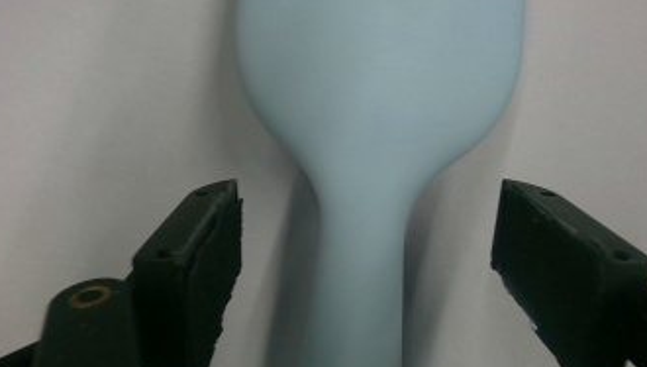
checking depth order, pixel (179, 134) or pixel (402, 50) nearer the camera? pixel (402, 50)
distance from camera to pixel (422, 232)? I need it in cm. 12.7
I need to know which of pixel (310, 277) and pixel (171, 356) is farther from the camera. pixel (310, 277)
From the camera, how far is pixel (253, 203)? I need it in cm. 12.9
